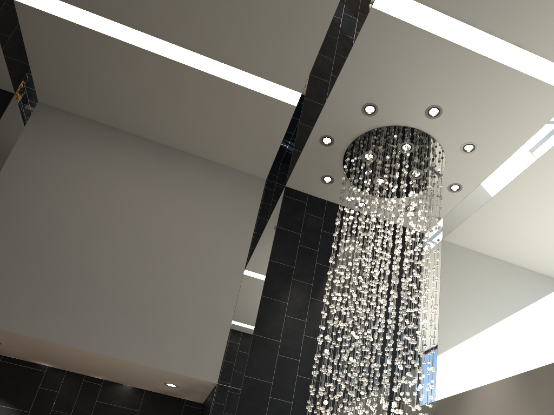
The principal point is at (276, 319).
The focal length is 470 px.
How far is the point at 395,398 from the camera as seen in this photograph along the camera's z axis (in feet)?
14.4

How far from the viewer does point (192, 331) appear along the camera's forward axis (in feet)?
18.8

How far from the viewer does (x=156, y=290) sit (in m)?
5.77

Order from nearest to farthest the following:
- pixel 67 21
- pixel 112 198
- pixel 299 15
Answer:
pixel 299 15 → pixel 67 21 → pixel 112 198

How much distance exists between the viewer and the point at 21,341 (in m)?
5.42

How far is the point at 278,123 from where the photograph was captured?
5.84 metres

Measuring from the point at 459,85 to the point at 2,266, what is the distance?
543cm

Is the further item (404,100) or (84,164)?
(84,164)

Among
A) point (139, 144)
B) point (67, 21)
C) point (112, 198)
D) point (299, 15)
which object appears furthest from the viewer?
point (139, 144)

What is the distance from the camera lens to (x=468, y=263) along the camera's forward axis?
24.1 feet

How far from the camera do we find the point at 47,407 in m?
6.16

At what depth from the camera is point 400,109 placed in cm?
534

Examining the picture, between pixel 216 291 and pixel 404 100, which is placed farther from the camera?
pixel 216 291

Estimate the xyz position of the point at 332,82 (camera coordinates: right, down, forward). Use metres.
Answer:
(0.62, -2.63, 5.19)

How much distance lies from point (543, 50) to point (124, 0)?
4173 mm

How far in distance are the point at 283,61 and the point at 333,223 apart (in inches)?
95.2

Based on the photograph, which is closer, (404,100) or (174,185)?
(404,100)

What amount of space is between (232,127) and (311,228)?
5.73ft

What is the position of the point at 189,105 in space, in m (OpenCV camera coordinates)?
(-1.10, -2.68, 5.83)

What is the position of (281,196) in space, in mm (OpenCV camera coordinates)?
(67, -1796, 6802)

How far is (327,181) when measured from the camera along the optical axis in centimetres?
666

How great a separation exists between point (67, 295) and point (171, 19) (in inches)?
126

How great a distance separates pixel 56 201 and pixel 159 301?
1.82 meters
